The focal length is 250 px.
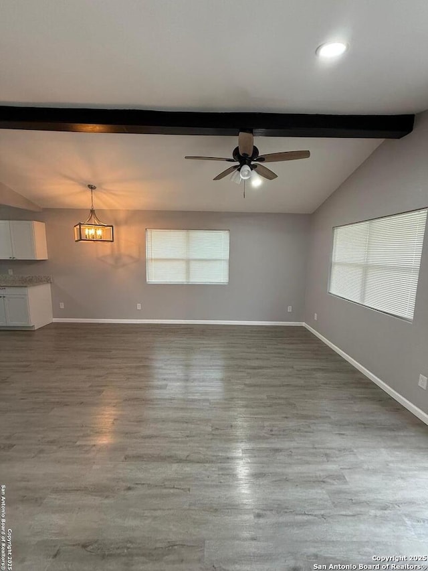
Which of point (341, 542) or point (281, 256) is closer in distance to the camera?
point (341, 542)

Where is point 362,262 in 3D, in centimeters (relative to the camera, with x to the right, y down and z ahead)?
(212, -32, 351)

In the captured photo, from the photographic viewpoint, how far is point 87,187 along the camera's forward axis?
4281 mm

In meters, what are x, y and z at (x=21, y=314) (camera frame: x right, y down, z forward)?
(-3.75, 0.56, 4.80)

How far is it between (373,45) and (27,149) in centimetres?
393

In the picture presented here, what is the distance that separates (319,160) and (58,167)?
3799 mm

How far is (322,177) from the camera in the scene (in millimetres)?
3838

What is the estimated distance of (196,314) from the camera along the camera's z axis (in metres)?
5.49

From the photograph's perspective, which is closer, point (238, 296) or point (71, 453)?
point (71, 453)

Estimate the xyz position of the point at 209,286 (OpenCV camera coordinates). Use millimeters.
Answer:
(-95, 15, 5402)

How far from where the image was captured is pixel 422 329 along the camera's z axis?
2438 mm

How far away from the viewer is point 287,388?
115 inches

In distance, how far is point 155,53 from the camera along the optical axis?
71.4 inches

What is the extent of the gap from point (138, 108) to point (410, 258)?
10.7 feet

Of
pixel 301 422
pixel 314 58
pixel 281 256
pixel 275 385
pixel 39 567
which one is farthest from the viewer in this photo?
pixel 281 256

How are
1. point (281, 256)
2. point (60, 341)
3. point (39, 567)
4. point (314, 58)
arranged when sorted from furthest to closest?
point (281, 256), point (60, 341), point (314, 58), point (39, 567)

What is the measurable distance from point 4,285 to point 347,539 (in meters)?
5.92

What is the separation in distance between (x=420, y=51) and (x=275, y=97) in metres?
1.06

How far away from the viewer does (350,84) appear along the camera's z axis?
83.3 inches

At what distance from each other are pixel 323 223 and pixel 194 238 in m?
2.58

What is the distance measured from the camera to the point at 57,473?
174cm

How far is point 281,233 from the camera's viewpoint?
5262mm

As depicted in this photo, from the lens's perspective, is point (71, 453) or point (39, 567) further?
point (71, 453)
